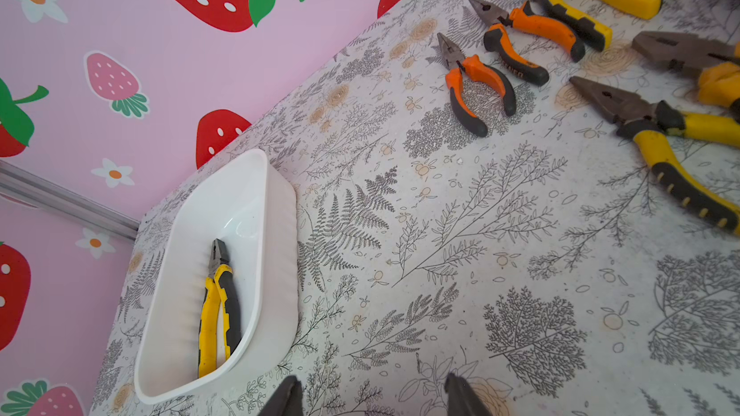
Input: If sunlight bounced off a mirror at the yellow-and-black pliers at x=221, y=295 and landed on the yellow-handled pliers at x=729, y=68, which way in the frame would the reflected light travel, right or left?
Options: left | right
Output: right
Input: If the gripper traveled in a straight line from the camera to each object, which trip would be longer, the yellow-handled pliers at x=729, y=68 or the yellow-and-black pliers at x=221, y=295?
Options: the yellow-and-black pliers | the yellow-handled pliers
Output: the yellow-and-black pliers
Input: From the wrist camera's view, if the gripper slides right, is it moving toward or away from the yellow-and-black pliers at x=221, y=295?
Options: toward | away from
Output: away from
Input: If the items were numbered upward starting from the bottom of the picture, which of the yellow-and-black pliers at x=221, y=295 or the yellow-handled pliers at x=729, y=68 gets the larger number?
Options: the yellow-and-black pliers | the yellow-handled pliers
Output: the yellow-handled pliers
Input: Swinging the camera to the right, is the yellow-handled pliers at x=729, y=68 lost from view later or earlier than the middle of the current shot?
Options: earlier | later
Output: later
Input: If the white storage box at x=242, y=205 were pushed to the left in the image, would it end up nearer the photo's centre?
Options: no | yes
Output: no
